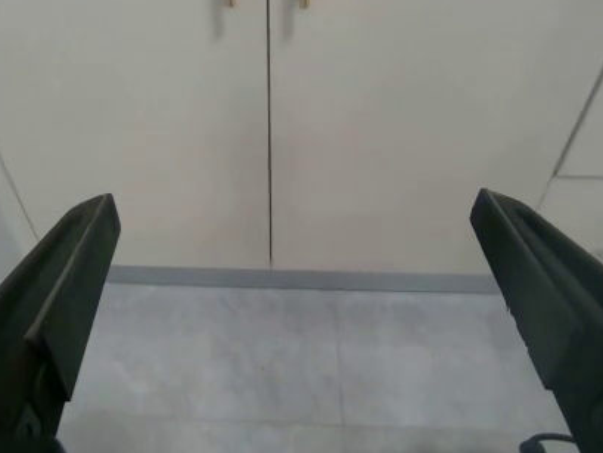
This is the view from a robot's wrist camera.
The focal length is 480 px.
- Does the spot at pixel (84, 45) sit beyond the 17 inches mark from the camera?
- Yes
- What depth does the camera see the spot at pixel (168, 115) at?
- Around 25 inches
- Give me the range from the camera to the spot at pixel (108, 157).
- Around 27 inches
